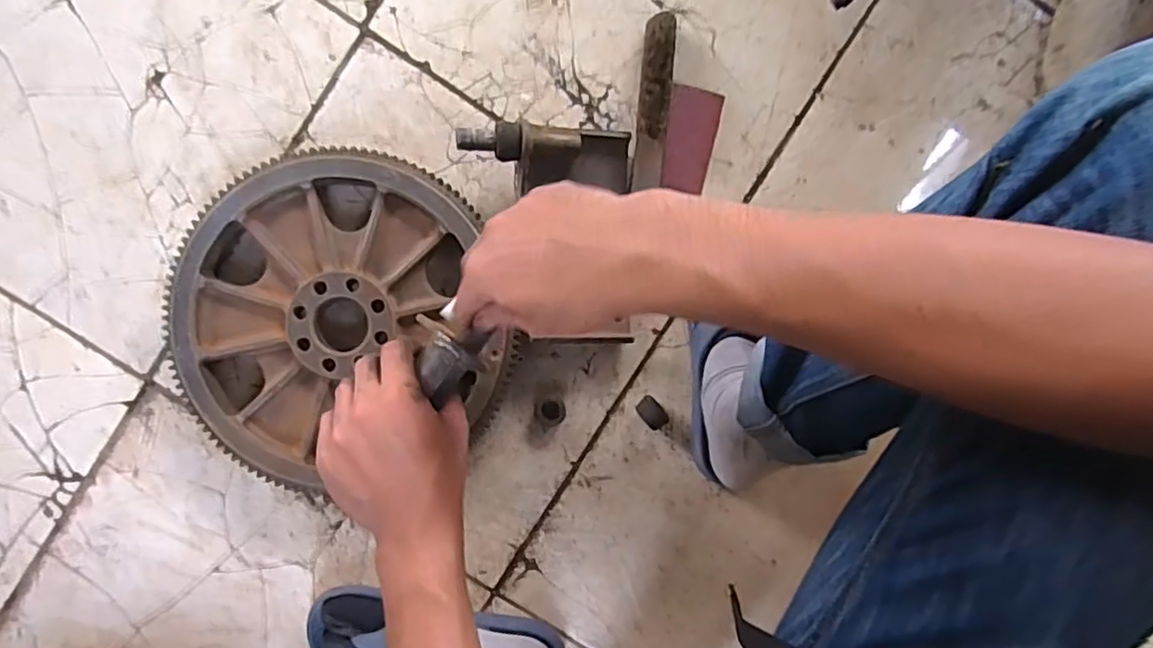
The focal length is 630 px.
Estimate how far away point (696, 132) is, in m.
0.62
